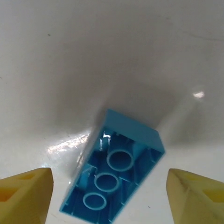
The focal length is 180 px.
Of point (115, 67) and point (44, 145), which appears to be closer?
point (115, 67)

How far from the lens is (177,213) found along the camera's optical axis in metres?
0.082

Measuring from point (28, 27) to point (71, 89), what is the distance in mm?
36

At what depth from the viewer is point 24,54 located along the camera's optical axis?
0.303ft

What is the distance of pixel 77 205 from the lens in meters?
0.107

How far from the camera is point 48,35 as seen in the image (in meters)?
0.088

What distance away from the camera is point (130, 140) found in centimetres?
9.1

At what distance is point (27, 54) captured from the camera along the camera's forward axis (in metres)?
0.092

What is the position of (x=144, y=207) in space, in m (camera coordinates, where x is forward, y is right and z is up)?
(0.130, 0.023, -0.068)

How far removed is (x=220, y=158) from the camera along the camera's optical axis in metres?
0.110

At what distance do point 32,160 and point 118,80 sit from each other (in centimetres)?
7.7

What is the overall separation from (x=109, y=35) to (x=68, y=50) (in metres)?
0.021

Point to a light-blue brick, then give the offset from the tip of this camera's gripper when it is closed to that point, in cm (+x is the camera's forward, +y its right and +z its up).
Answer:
(120, 168), offset (-0.4, 0.5, 0.6)

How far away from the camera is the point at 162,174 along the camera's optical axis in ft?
0.385

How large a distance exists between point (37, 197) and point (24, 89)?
57 millimetres

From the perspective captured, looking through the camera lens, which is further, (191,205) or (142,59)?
(142,59)

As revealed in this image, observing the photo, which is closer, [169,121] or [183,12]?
[183,12]

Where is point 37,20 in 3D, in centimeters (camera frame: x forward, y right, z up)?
(8.6, -3.6, 4.3)
